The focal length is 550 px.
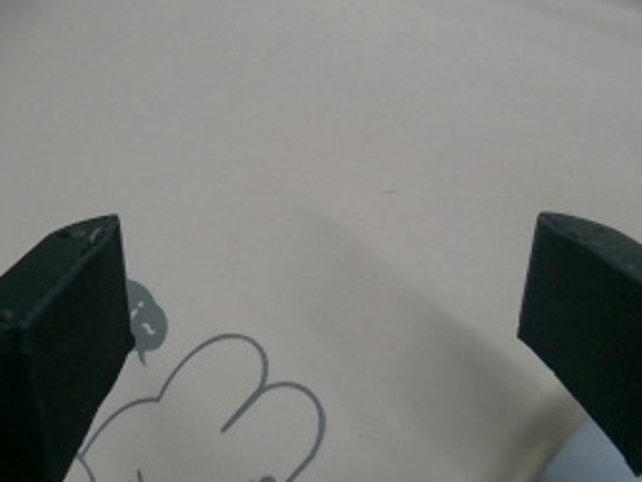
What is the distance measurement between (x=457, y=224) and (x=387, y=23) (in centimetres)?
8.9

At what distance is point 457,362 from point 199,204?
0.098 metres

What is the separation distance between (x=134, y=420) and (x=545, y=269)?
11.5 cm

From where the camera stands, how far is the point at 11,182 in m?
0.217

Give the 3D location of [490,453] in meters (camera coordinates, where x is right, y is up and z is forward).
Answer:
(0.037, -0.047, 0.122)

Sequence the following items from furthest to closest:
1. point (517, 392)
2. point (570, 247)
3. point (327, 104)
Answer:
point (327, 104) > point (517, 392) > point (570, 247)

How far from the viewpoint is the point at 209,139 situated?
19.7 centimetres

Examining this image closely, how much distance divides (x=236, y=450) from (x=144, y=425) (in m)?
0.030

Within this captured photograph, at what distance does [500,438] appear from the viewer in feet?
0.403

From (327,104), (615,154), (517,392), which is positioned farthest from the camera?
(327,104)

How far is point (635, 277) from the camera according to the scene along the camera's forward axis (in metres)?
0.078

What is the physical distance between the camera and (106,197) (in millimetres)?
197

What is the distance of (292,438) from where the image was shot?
135 millimetres

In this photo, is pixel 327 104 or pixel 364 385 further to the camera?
pixel 327 104

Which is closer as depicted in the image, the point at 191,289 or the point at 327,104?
the point at 191,289

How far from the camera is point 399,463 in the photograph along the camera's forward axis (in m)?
0.125

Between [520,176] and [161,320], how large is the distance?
0.112m

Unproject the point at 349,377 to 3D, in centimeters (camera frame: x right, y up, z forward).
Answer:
(0.7, -3.5, 13.9)

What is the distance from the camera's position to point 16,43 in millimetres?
270

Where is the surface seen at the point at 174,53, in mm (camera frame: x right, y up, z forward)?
(-62, 79, 229)

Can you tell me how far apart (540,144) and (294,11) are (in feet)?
0.376

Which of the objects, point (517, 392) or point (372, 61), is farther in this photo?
point (372, 61)

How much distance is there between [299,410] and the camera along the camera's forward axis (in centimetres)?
13.8
